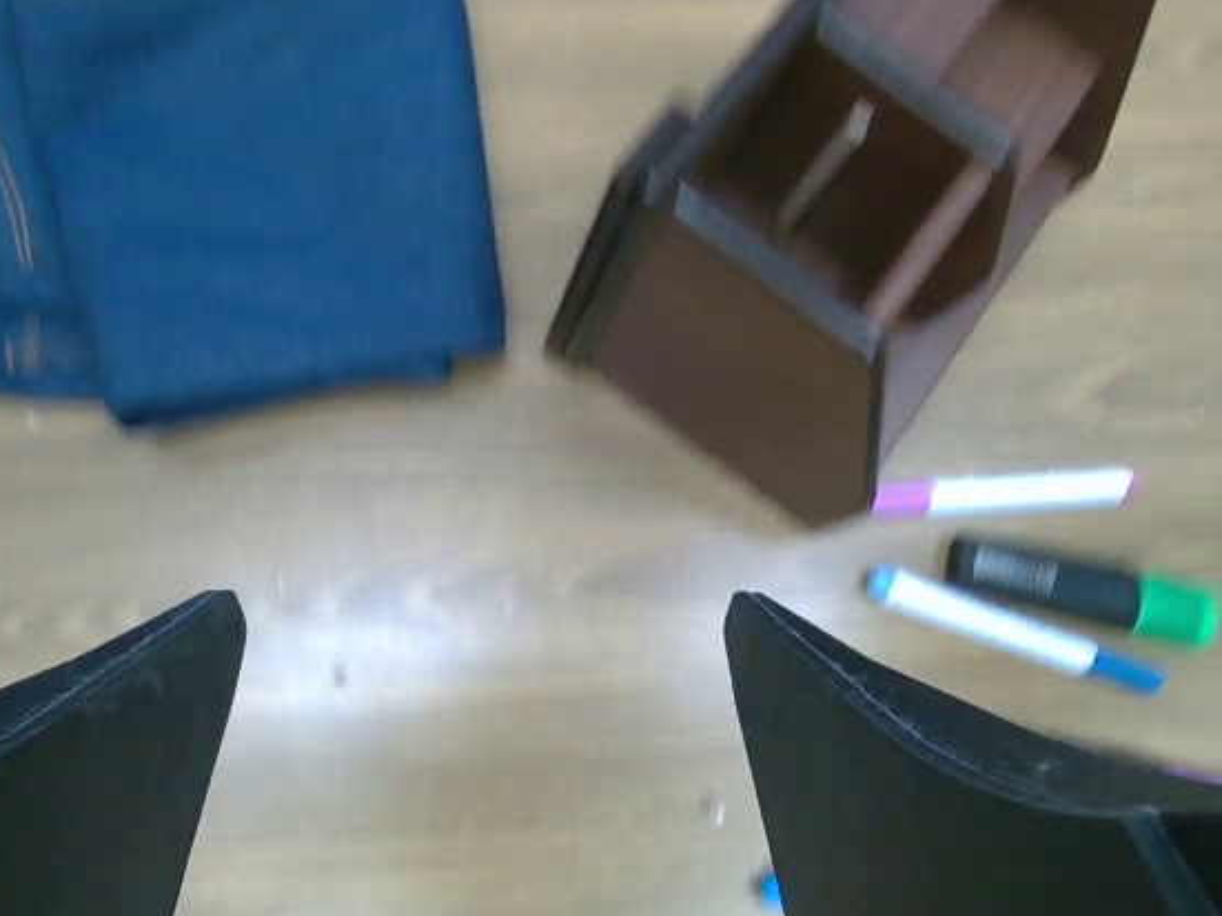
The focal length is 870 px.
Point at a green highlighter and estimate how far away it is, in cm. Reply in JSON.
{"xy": [1149, 604], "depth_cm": 34.5}
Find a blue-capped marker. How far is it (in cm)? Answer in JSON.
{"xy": [908, 593], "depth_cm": 34.9}
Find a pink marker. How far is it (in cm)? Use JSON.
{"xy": [1056, 491], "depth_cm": 36.3}
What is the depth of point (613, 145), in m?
0.394
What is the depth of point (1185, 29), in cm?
42.7
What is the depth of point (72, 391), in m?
0.347
